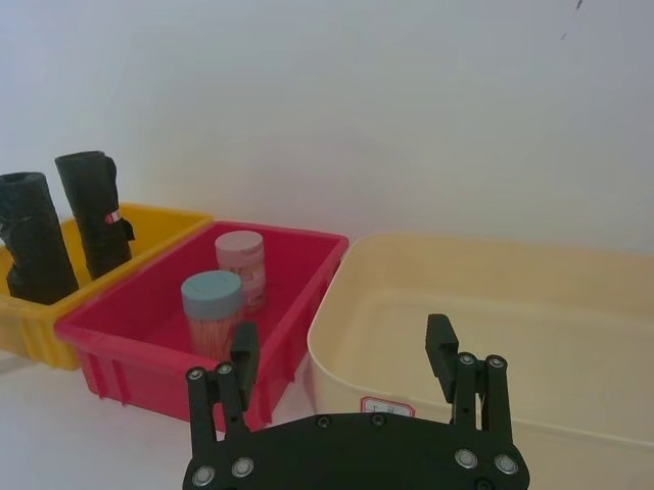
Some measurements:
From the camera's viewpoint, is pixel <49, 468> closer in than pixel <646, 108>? Yes.
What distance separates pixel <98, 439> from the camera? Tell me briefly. Seen from the camera, pixel <98, 439> lies at a depth of 30.1 cm.
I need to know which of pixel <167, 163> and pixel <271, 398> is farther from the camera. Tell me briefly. Ranking pixel <167, 163> and pixel <271, 398> by depth, the farther comes out as pixel <167, 163>.
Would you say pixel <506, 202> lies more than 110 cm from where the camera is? No.
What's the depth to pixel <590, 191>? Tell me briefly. Looking through the camera, pixel <590, 191> is about 43.1 cm away.
